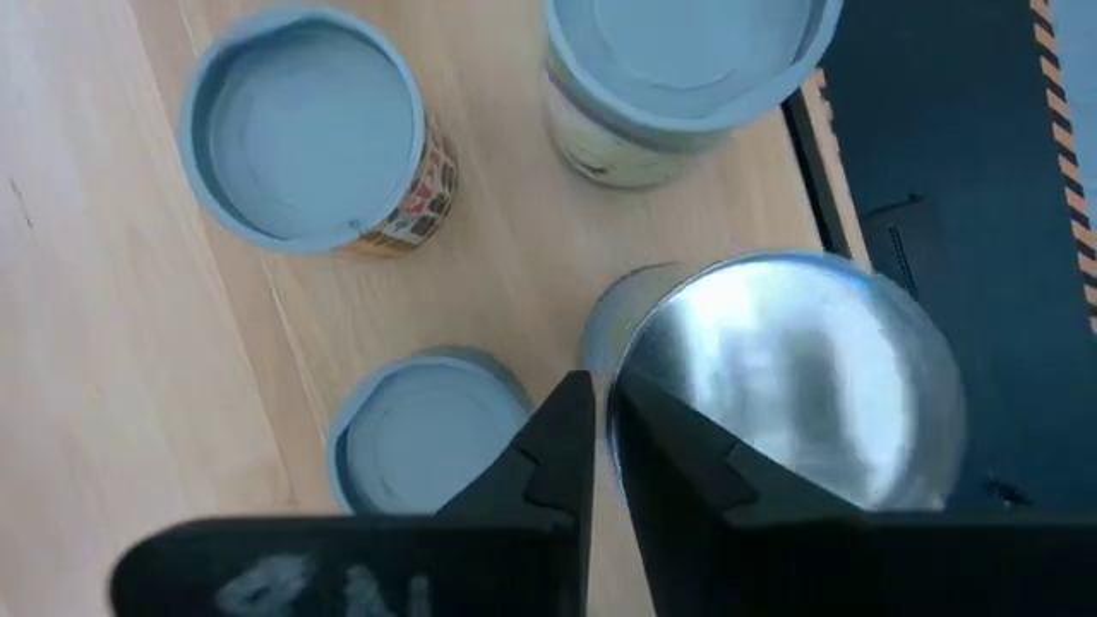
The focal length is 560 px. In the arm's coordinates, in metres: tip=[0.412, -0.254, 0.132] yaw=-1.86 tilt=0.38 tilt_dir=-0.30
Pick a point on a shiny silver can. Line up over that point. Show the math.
Shiny silver can: pixel (773, 386)
Where the gripper would land: (575, 360)
Offset right in the image ≈ 0.033 m
Offset up in the image ≈ 0.002 m
Image right, in the arm's axes = (cos(yaw), sin(yaw)) = (cos(-1.86), sin(-1.86)) = (-0.285, -0.958)
Image up, in the arm's axes = (-sin(yaw), cos(yaw)) = (0.958, -0.285)
Move = offset right × image right + offset up × image up = 0.033 × (-0.285, -0.958) + 0.002 × (0.958, -0.285) = (-0.007, -0.032) m
Goal = tip + move = (0.412, -0.254) + (-0.007, -0.032) = (0.405, -0.286) m
Length of the move = √((-0.007)² + (-0.032)²) = 0.033 m
Lined up before moving (within 0.02 m)? 0.033 ≥ 0.02, so no
